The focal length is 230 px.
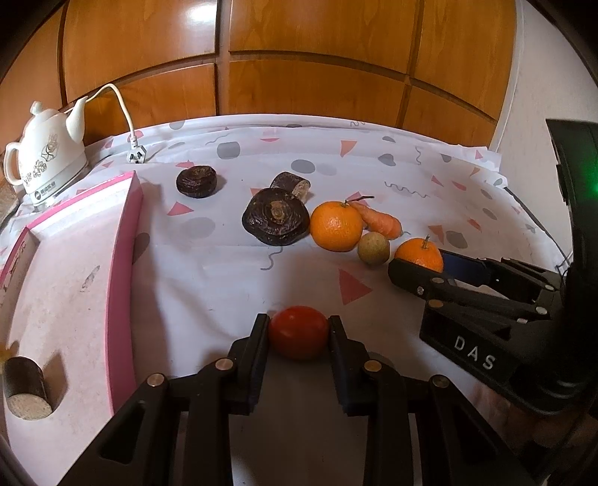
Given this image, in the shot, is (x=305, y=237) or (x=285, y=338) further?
(x=305, y=237)

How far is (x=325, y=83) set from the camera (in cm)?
34.8

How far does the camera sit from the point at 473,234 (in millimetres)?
218

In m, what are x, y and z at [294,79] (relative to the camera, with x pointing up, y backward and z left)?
(0.342, -0.335, 0.004)

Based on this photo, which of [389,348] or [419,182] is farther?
[419,182]

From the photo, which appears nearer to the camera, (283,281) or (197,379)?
(197,379)

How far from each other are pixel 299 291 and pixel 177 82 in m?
0.44

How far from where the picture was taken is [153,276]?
0.14 meters

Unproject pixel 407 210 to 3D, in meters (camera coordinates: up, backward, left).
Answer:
(0.057, -0.235, -0.125)

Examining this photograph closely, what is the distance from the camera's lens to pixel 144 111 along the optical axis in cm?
30.8

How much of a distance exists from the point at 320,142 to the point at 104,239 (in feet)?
0.94

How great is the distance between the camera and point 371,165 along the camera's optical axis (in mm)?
304

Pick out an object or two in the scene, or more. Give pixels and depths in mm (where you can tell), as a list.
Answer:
- shallow pink-rimmed box (123, 262): 119 mm
- white teapot (49, 150)
- red tomato (299, 333): 103 mm
- plug (135, 155): 261 mm

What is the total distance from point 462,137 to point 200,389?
0.73 meters

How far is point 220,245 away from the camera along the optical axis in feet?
0.55

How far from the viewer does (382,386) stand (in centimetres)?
6.7

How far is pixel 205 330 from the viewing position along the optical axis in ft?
0.38

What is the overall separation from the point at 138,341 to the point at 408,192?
319 mm
